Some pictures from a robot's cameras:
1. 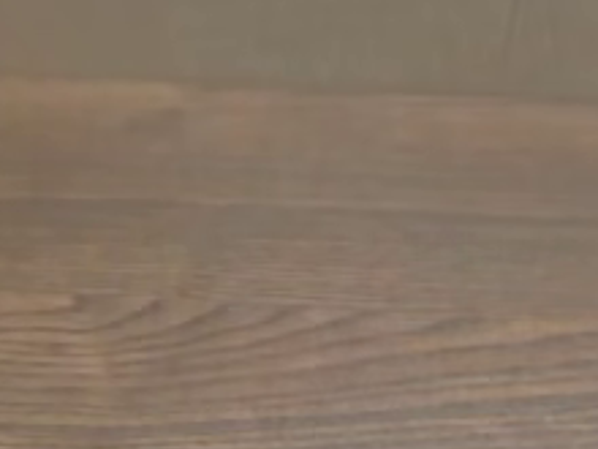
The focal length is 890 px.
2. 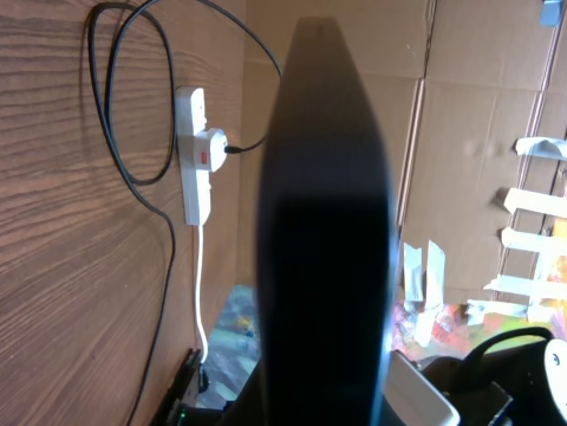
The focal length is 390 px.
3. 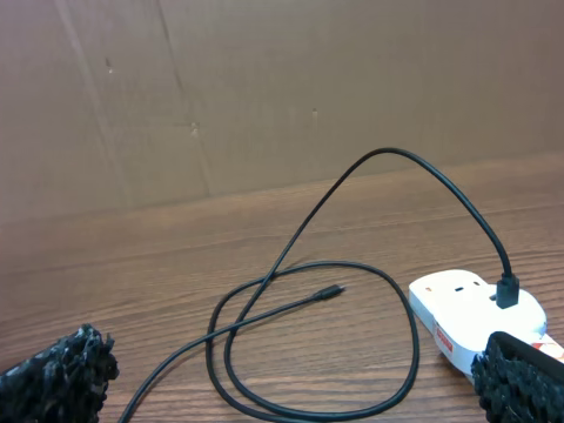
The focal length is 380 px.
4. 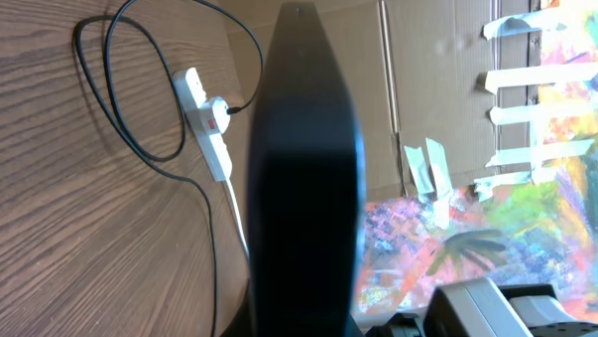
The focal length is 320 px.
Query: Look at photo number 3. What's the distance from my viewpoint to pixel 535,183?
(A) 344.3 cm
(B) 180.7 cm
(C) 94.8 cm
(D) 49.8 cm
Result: (D) 49.8 cm
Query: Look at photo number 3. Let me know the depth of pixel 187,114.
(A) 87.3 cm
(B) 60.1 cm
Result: (B) 60.1 cm
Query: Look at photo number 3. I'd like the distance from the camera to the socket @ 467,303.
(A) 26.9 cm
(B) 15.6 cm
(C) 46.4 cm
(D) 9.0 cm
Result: (A) 26.9 cm
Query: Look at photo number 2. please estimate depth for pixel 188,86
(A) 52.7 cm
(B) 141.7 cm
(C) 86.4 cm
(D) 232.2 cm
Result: (A) 52.7 cm
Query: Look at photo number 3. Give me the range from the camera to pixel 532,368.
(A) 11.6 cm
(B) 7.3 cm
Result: (B) 7.3 cm
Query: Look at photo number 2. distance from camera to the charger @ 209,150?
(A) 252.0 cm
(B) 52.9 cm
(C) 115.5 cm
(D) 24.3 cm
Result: (B) 52.9 cm
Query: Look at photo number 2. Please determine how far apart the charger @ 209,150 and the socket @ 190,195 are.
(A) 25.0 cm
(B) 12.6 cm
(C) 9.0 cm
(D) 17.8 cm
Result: (C) 9.0 cm
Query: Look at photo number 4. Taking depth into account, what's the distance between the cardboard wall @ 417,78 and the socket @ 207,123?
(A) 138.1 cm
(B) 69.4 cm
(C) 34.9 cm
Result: (B) 69.4 cm
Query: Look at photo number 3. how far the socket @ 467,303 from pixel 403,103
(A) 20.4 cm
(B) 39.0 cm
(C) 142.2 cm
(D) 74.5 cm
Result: (B) 39.0 cm
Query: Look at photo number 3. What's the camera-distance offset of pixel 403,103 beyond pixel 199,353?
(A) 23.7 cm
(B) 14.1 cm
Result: (A) 23.7 cm
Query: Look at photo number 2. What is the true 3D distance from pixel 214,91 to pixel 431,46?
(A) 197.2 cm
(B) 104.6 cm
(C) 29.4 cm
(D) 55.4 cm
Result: (D) 55.4 cm
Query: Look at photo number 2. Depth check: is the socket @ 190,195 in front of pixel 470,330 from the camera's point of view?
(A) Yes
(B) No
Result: (A) Yes
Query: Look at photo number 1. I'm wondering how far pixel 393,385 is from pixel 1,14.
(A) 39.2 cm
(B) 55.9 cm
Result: (A) 39.2 cm
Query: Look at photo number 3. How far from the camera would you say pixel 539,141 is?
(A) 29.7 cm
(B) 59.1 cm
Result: (B) 59.1 cm
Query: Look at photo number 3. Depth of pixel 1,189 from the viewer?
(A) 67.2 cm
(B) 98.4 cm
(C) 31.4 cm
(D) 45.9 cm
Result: (A) 67.2 cm
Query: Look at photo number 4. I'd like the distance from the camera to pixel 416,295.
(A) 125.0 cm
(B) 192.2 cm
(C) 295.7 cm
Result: (A) 125.0 cm
